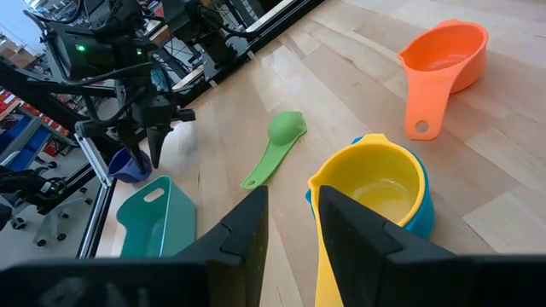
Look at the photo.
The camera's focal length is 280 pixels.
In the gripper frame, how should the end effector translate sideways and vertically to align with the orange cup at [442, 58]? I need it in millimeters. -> Move the gripper 171 millimeters right and 47 millimeters up.
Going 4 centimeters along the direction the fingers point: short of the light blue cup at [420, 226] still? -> Yep
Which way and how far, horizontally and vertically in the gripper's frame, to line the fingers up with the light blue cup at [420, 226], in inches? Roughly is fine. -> Go 3 inches right and 2 inches down.
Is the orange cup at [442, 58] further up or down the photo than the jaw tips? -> In the photo, the orange cup at [442, 58] appears further up.
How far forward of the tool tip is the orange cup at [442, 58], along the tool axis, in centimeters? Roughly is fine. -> About 22 centimeters along the axis.
